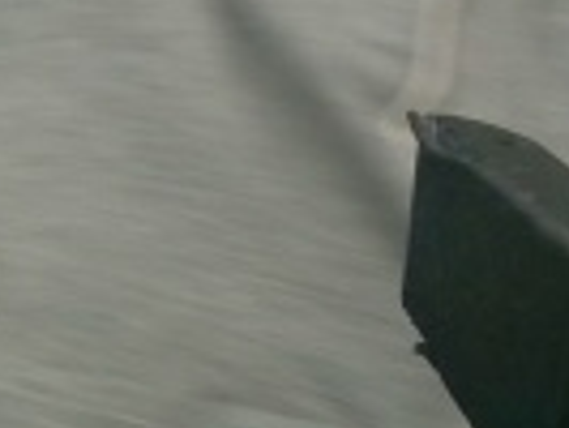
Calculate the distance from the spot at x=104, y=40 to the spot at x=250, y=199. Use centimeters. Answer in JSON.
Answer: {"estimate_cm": 6.9}
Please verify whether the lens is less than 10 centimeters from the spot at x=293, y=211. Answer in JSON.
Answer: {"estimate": false}
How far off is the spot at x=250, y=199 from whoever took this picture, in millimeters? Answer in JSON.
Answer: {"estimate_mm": 209}
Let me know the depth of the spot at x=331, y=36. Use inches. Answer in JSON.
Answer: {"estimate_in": 9.8}
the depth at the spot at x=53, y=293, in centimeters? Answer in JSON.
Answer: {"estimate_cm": 18.8}
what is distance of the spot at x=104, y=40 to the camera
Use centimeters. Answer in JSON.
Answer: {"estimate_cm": 24.5}
